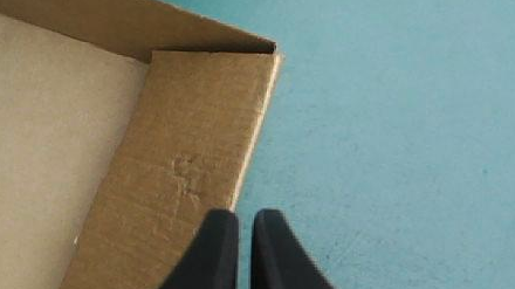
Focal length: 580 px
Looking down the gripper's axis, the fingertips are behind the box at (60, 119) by 22.3 cm.
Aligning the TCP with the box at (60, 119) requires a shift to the left.
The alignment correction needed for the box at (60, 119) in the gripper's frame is 11.0 cm left and 6.4 cm down.
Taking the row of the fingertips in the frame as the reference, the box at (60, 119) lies above it.
